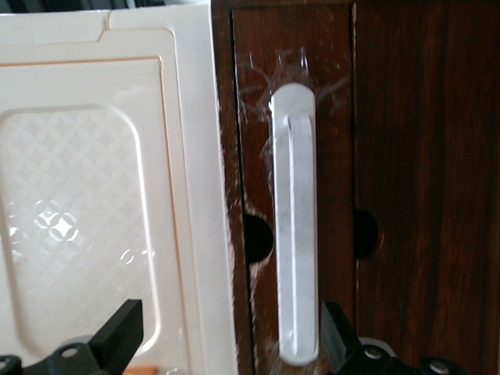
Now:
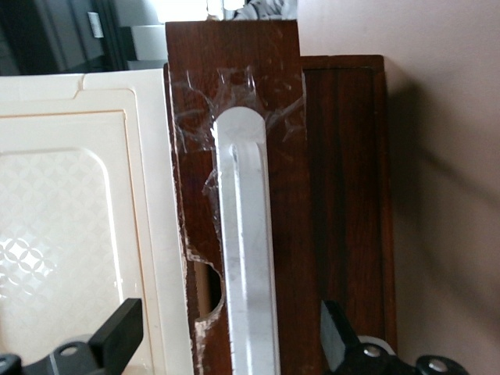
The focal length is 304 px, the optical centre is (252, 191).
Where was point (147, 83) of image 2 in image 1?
[189, 21]
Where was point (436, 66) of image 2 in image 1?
out of view
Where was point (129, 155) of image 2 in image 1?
[165, 115]
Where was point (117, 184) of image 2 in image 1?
[151, 152]
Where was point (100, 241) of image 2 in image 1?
[130, 221]
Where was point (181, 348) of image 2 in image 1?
[223, 352]
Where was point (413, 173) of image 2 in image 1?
out of view
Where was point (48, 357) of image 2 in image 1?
on the gripper
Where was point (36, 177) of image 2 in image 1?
[55, 142]
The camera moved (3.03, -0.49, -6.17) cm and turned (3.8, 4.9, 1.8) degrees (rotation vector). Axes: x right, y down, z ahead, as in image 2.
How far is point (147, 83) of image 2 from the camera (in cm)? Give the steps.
In image 1: (189, 21)
Lens distortion: small
Corrected for the turn = (189, 21) rotated by (-3.8, -4.9, -1.8) degrees = (159, 46)
Parallax in y = 46 − 83 = -37 px
Pixels from centre = 46 − 191 = -145 px
Depth = (focal length × move down − pixels from centre × move ahead) / parallax = (304 × (-0.49) − (-145) × (-6.17)) / (-37) = (-148.96 − 894.65) / (-37) = -1043.61 / (-37) = 28.2 cm
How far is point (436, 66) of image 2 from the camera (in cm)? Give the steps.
In image 1: out of view, so can't triangulate
Depth ≈ 21.4 cm
